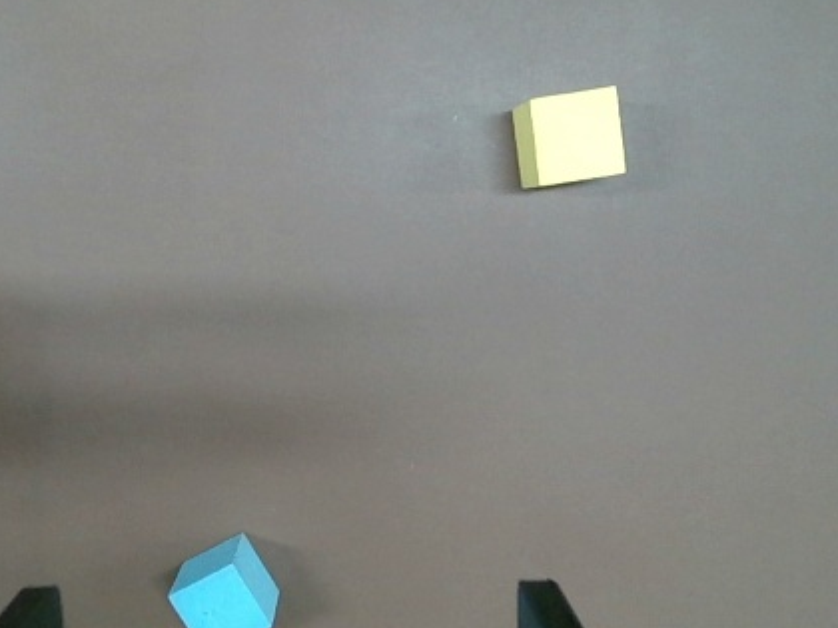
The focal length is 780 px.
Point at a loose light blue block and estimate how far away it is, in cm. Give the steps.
Location: (226, 595)
Edge pixels: (180, 619), (270, 574)
Apparent span = √((270 − 180)² + (619 − 574)²) = 101 px
Real span ≈ 7.7 cm
Depth = focal length × real span ÷ apparent span = 780 × 7.7 ÷ 101 = 59.5 cm
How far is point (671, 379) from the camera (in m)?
0.60
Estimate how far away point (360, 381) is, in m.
0.61
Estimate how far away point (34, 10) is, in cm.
58.0
